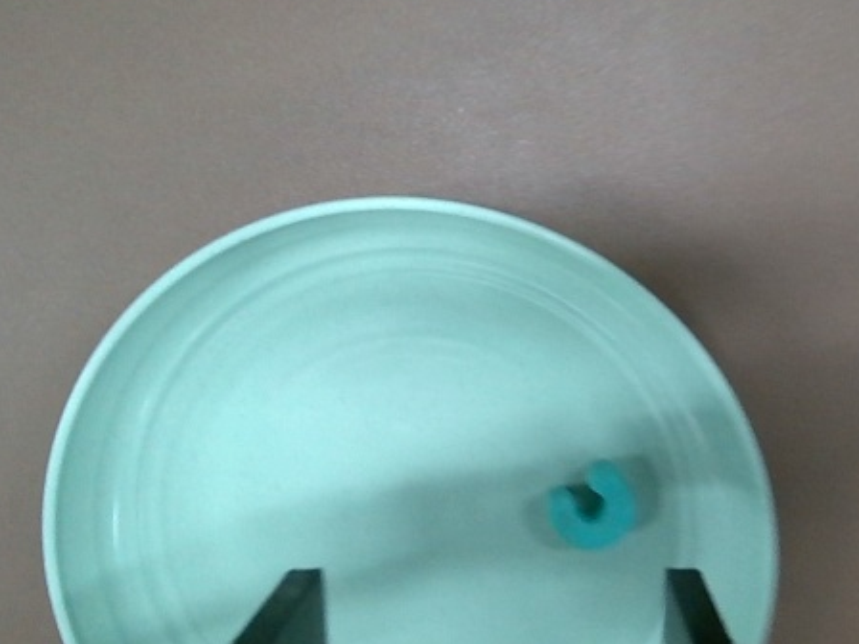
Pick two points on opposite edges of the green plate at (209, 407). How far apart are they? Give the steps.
Real span: about 19.1 cm
Edges: (46, 483), (767, 483)
Apparent span = 767 - 46 = 721 px
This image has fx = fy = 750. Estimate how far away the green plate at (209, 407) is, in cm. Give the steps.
Distance from the camera = focal length * real span / apparent span = 750 * 19.1 / 721 = 19.9 cm
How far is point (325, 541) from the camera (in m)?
0.218
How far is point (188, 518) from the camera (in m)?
0.216
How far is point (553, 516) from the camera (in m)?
0.211
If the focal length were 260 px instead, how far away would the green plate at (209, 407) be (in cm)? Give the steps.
Distance from the camera = focal length * real span / apparent span = 260 * 19.1 / 721 = 6.9 cm
